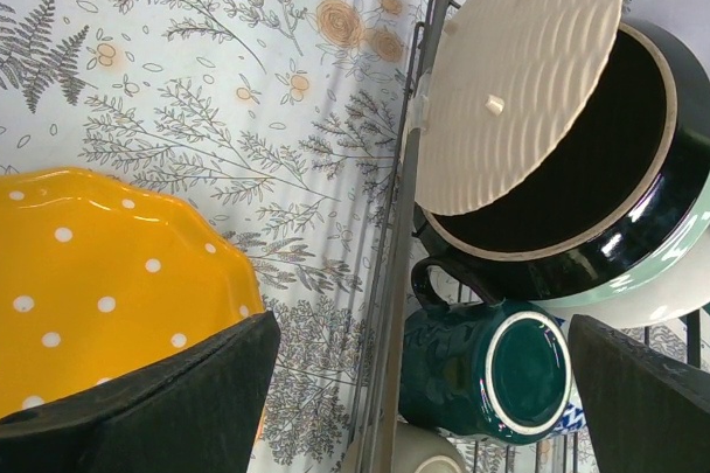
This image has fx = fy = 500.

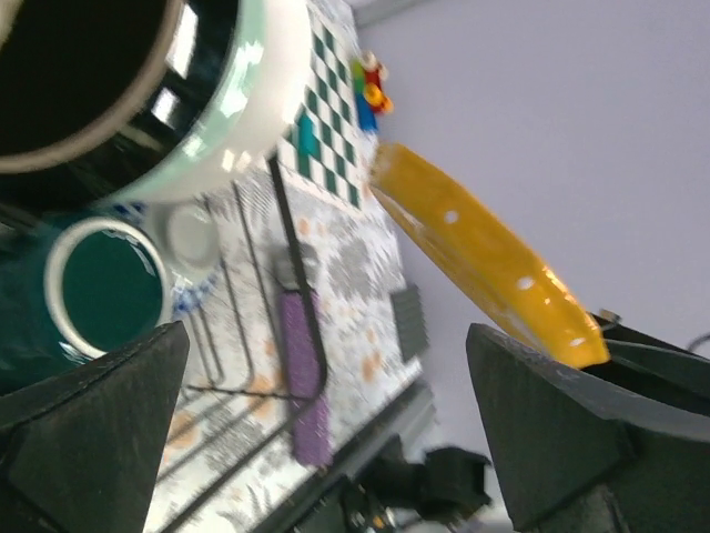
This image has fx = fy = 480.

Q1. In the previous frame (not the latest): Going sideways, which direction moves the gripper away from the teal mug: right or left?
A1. left

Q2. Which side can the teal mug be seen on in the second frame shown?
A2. left

